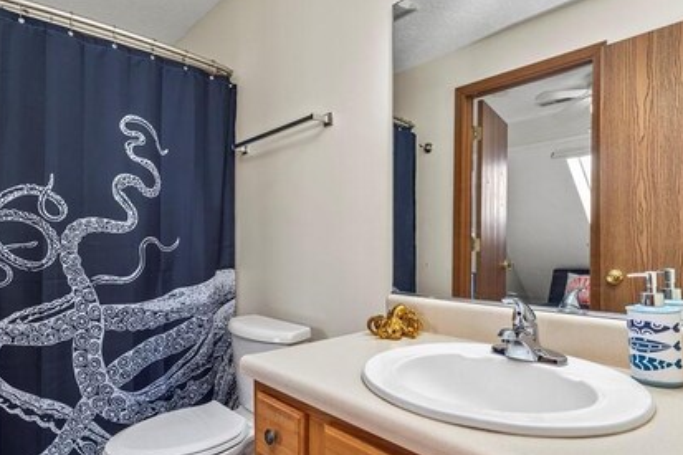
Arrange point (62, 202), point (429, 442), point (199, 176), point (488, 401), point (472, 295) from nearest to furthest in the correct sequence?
point (429, 442), point (488, 401), point (472, 295), point (62, 202), point (199, 176)

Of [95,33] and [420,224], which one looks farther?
[95,33]

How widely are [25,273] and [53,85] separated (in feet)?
2.25

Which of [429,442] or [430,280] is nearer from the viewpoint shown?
[429,442]

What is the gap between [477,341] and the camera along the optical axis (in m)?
1.09

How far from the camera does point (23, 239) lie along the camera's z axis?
53.5 inches

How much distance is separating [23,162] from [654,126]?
178 cm

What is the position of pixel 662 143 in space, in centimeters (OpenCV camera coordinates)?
(62, -16, 90)

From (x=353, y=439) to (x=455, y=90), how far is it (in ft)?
3.25

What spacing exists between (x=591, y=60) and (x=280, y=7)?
122 cm

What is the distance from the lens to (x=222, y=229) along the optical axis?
1917 mm

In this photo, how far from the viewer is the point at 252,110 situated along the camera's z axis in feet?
6.32

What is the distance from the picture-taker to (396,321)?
3.74ft

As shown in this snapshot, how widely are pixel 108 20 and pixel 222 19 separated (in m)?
0.68

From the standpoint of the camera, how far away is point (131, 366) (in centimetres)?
158

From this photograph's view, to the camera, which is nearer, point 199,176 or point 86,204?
point 86,204

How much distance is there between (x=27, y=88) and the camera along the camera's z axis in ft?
4.59

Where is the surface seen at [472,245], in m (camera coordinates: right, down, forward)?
(0.35, 0.06, 1.21)

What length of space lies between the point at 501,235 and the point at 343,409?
0.68 meters

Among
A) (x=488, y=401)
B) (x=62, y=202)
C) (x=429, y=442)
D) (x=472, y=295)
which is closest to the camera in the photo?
(x=429, y=442)

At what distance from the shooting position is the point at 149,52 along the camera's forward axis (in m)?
1.73

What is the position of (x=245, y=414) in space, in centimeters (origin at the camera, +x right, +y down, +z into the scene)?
(-38, 73, 155)

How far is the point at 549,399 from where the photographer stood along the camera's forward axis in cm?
82
